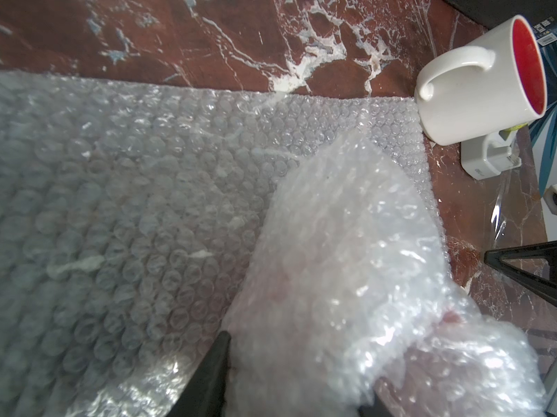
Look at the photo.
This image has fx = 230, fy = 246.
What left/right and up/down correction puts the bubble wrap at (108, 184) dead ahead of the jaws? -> left: 8.1 cm, then up: 4.6 cm
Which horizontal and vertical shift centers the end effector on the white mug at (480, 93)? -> right: 17.9 cm, then up: 8.0 cm
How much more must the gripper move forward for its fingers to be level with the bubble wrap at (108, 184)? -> 4.3 cm
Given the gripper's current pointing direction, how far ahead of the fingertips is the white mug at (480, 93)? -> 16.3 cm
